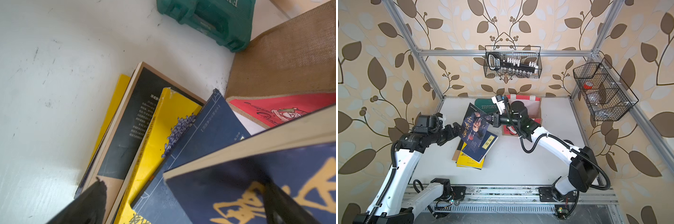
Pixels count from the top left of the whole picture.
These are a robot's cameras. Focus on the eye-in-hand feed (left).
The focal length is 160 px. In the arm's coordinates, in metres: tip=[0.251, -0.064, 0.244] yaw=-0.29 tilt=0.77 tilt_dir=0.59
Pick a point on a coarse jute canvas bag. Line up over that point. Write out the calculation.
Coarse jute canvas bag: at (302, 44)
Going straight down, the gripper lands at: (166, 176)
Offset right in the image: about 0.319 m
Offset up in the image: about 0.178 m
Image right, in the arm's axes = (cos(yaw), sin(yaw)) = (cos(-0.29), sin(-0.29)) = (0.958, -0.286)
Image up, in the arm's axes = (-sin(yaw), cos(yaw)) = (0.286, 0.958)
Move = offset right * image right + offset up * image up = 0.319 * (0.958, -0.286) + 0.178 * (0.286, 0.958) = (0.357, 0.079) m
Goal = tip + move = (0.251, -0.064) + (0.357, 0.079) = (0.608, 0.015) m
Distance to move = sqrt(0.357^2 + 0.079^2) = 0.366 m
Lined up to begin with (within 0.02 m)? 0.366 >= 0.02, so no
